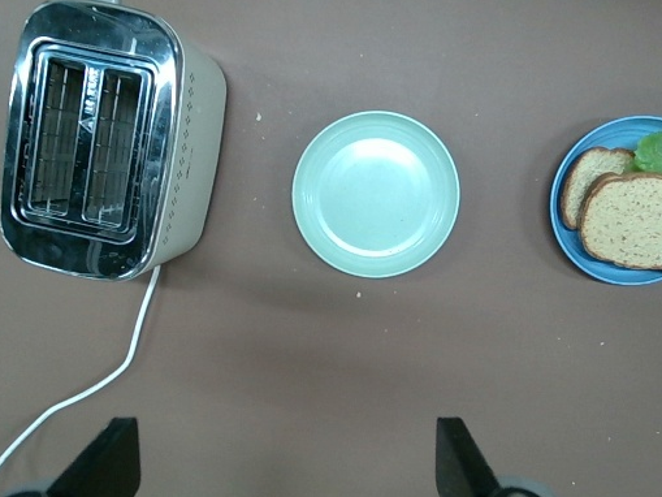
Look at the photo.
Say the depth of the spot at column 634, row 289. Measure in centimetres. No need to be exact. Number only. -> 64
I want the one farther from the camera, the spot at column 498, row 20 or the spot at column 81, row 250. -> spot at column 498, row 20
Camera-to-spot at column 294, row 375 range in centimetres? No need to be exact. Number only. -> 67
